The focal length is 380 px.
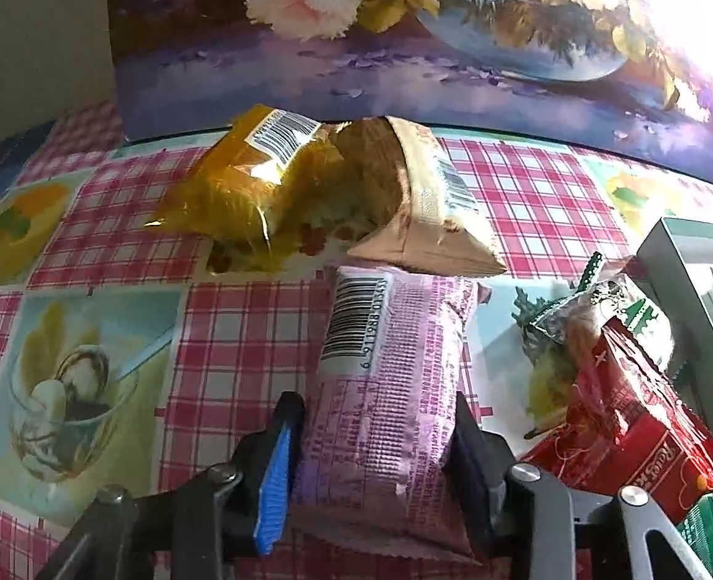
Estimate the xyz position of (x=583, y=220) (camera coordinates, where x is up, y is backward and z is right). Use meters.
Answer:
(0.044, -0.200, 0.139)

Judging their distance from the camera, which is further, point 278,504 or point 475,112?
point 475,112

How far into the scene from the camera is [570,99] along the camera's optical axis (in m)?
0.231

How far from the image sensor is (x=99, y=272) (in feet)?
0.574

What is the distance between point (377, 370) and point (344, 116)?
210 mm

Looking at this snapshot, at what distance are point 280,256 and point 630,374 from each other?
6.04 inches

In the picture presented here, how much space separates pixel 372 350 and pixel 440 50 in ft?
0.722

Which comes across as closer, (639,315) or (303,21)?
(639,315)

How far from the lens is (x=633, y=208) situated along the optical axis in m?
0.213

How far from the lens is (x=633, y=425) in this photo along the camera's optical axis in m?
0.080

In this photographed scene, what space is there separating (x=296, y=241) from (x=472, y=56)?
182 mm

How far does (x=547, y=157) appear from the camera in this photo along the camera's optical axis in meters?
0.240

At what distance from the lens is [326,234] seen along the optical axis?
187 millimetres

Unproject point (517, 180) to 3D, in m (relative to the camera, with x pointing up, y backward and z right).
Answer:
(0.071, -0.220, 0.103)

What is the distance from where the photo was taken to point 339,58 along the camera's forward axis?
0.225 meters

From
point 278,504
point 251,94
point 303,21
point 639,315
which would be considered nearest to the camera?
point 278,504

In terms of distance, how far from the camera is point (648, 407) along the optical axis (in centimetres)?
8.2

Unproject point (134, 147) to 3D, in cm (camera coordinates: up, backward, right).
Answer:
(11.5, -25.0, -17.9)

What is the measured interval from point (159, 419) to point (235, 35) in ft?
0.791

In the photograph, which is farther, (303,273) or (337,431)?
(303,273)

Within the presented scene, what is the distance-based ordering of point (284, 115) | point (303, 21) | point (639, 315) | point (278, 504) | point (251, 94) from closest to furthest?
point (278, 504)
point (639, 315)
point (284, 115)
point (303, 21)
point (251, 94)

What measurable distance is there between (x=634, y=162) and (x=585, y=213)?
0.419 ft

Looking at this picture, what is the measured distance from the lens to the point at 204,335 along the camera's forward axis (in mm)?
154
